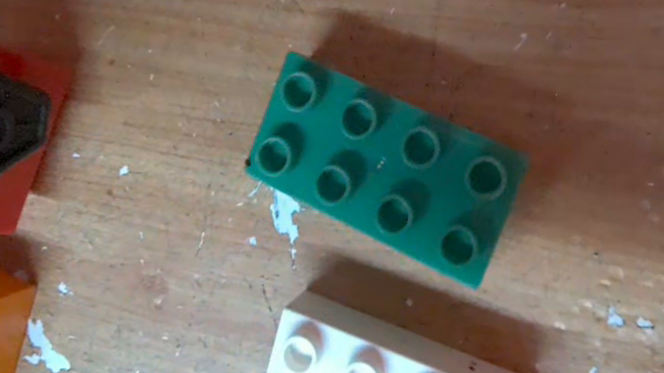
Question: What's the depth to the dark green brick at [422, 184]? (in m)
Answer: 0.157

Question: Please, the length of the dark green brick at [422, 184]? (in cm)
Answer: 6.3

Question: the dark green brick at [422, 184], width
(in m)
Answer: 0.031

